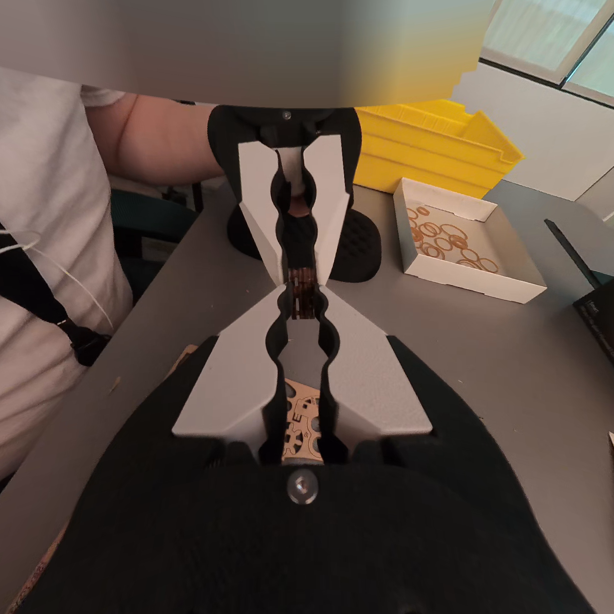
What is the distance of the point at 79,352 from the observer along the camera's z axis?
0.730 feet

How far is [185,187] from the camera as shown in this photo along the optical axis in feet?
4.552

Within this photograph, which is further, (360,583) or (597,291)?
(597,291)

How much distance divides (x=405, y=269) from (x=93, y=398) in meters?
0.324

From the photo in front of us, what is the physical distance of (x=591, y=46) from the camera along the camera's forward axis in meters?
1.914

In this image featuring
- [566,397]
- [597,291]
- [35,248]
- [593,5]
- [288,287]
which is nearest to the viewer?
[288,287]

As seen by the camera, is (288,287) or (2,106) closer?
(288,287)

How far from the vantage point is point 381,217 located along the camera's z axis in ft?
1.277

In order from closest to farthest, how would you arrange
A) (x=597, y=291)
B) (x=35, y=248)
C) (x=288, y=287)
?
(x=288, y=287) < (x=35, y=248) < (x=597, y=291)

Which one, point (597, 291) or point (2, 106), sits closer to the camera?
point (2, 106)

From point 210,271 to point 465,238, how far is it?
379 mm

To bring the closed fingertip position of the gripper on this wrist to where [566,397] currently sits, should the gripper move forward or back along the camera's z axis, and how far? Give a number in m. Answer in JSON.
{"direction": "forward", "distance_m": 0.109}

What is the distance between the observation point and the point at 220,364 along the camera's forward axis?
8.3 cm

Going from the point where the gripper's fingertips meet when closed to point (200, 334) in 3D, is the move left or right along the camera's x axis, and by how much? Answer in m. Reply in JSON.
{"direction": "left", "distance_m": 0.089}

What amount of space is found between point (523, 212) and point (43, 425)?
2.519ft

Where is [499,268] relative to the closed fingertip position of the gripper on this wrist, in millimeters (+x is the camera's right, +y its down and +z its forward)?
(281, -43, 220)

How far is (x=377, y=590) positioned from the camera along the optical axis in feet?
0.126

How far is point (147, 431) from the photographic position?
6.4 cm

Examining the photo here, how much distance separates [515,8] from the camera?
1.837 metres

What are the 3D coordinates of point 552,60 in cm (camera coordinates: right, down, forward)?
(191.7, -192.2, 201.2)

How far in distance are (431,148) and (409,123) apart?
0.164 feet

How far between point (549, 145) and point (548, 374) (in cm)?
327.6

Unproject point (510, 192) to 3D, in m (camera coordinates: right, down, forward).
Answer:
(0.439, -0.248, 0.556)

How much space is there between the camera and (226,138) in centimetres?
16.6

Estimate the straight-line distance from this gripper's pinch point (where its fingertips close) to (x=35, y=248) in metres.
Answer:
0.195

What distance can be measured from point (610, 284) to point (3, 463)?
25.62 inches

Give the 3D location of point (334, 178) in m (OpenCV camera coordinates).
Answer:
(0.017, -0.080, 0.161)
